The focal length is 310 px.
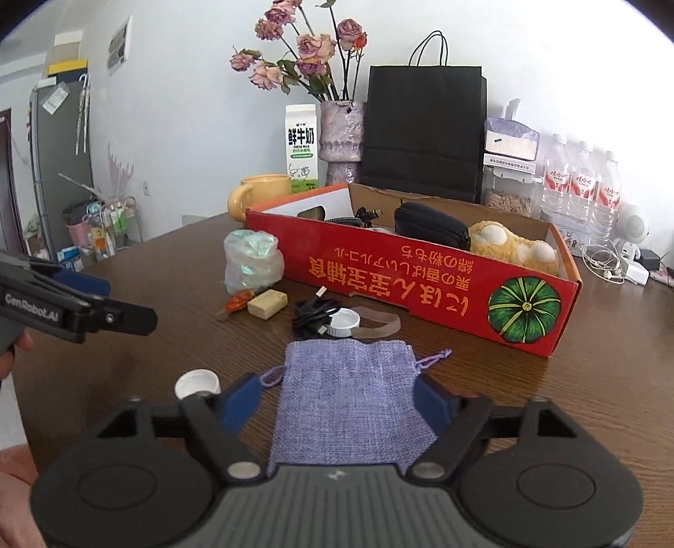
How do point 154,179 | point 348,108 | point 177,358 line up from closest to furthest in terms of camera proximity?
point 177,358
point 348,108
point 154,179

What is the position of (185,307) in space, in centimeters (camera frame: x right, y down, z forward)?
(-14.9, 0.3, 28.3)

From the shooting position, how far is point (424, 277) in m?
0.246

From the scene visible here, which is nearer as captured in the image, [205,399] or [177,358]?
[205,399]

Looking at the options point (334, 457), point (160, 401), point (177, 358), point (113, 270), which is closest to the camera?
point (334, 457)

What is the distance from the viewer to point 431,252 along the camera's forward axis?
233mm

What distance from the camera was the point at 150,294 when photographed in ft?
1.013

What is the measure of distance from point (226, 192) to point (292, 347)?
3.411 feet

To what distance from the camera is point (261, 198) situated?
51.5cm

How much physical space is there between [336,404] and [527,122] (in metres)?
0.688

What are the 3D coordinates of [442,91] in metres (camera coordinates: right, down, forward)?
(0.205, -0.419, 0.487)

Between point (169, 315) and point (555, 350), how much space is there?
35.9cm

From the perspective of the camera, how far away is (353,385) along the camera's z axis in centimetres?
19.1

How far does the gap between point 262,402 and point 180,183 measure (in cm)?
136.4

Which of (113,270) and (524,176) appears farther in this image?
(524,176)

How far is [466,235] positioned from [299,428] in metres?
0.206

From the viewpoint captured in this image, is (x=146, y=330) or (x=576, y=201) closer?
(x=146, y=330)

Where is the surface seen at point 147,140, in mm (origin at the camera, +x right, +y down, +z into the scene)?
(-988, -851, 1236)

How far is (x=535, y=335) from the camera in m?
0.214

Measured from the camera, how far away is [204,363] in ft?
0.704

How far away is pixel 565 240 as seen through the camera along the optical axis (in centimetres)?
45.7

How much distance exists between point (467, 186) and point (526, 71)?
330mm

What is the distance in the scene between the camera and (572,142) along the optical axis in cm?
44.8
